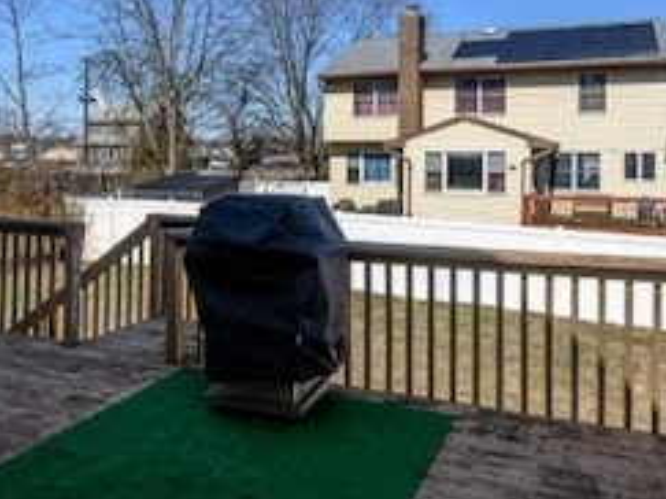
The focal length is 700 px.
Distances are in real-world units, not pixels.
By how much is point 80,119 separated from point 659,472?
55.2ft

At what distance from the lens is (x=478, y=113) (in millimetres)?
19589

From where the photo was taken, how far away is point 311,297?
3.51 meters

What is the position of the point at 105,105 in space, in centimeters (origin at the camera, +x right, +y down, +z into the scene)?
(-688, -437, 1991)

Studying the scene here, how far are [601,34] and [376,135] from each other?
22.4 feet

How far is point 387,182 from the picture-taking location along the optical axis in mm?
20069

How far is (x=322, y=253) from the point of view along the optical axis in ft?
11.5

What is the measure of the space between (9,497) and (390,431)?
1.79 meters

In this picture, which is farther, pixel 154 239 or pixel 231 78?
pixel 231 78

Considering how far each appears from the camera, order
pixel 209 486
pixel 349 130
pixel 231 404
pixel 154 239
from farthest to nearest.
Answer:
pixel 349 130
pixel 154 239
pixel 231 404
pixel 209 486

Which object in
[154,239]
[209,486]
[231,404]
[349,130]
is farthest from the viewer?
[349,130]

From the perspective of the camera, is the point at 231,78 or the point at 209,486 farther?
the point at 231,78

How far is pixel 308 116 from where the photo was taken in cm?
2664

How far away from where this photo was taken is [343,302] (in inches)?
153

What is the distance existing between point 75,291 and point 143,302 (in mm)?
1802

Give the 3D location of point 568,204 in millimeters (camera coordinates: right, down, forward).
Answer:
(5413, -1195, 16887)

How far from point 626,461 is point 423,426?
926mm

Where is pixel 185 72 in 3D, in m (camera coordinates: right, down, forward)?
(-4.24, -5.04, 18.81)

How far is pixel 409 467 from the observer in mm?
3322

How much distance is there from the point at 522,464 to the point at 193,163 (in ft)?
63.6

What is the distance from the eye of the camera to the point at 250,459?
10.9 feet

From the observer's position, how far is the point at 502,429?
12.4 feet
